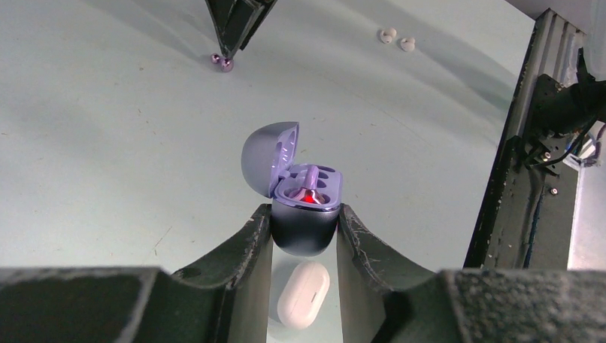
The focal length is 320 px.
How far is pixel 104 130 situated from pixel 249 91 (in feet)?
0.543

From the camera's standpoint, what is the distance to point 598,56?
1.237 feet

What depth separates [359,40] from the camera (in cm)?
49.0

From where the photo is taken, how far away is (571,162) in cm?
50.5

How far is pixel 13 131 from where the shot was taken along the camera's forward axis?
0.322 meters

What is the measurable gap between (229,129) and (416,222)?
25.3cm

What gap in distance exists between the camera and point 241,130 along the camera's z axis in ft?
1.262

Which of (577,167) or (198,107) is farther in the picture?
(577,167)

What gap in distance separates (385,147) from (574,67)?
486 mm

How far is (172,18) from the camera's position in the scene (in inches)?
16.50

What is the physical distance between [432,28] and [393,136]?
0.810 ft

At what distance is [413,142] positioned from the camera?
444 millimetres

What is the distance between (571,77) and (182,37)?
0.691m

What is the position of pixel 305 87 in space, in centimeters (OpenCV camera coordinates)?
(0.4, -11.2, 43.2)

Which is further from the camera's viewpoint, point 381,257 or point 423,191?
point 423,191

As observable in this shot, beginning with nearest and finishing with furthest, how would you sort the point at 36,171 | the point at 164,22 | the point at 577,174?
the point at 36,171
the point at 164,22
the point at 577,174

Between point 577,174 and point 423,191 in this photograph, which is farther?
point 577,174

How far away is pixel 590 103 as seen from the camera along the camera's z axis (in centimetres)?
43.2

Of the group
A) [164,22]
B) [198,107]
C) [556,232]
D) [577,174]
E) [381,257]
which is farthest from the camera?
[577,174]

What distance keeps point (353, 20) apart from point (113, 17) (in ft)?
1.089

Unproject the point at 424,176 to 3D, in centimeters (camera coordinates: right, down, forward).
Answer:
(16.2, 0.6, 42.8)

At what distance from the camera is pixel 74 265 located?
29.3 cm

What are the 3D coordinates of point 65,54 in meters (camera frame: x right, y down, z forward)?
(-0.266, -0.131, 0.365)
